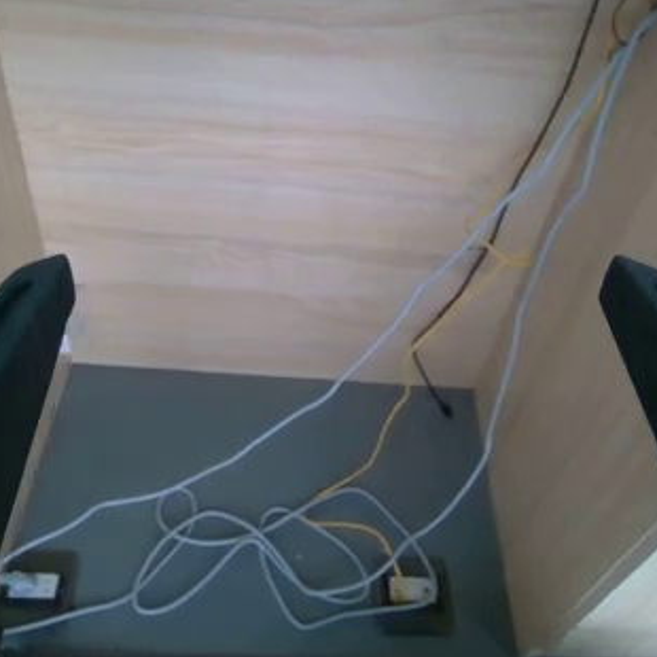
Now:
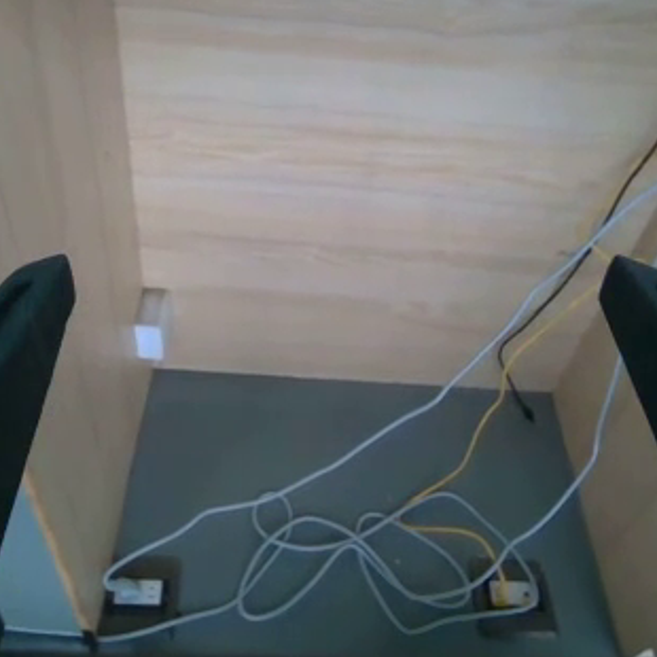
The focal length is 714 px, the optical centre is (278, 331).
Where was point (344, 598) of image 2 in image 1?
[240, 593]
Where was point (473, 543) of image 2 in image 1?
[373, 539]
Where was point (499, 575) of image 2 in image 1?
[395, 570]
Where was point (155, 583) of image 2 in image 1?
[51, 577]
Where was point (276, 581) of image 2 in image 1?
[173, 576]
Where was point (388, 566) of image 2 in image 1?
[288, 562]
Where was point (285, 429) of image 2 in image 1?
[197, 423]
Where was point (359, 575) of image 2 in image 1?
[257, 570]
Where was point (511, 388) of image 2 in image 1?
[426, 384]
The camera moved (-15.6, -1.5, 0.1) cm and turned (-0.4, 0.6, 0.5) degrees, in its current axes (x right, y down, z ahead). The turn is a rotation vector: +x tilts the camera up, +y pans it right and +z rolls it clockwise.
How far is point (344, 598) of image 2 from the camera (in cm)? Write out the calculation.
Same point in image 1: (240, 593)
Lens distortion: small
Corrected for the turn = (240, 593) rotated by (0.4, -0.6, -0.5) degrees = (235, 588)
Shift in x = 235 - 344 = -109 px
Pixels from centre = 235 - 278 = -43 px
Depth = (focal length × move right - pixels from centre × move ahead) / shift = (714 × (-15.6) - (-43) × 0.1) / (-109) = (-11138.4 - (-4.3)) / (-109) = -11134.1 / (-109) = 102.1 cm
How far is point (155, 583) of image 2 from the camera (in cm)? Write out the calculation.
Same point in image 1: (51, 577)
Lens distortion: small
Corrected for the turn = (51, 577) rotated by (0.4, -0.6, -0.5) degrees = (45, 574)
Shift in x = 45 - 155 = -110 px
Pixels from centre = 45 - 278 = -233 px
Depth = (focal length × move right - pixels from centre × move ahead) / shift = (714 × (-15.6) - (-233) × 0.1) / (-110) = (-11138.4 - (-23.3)) / (-110) = -11115.1 / (-110) = 101.0 cm
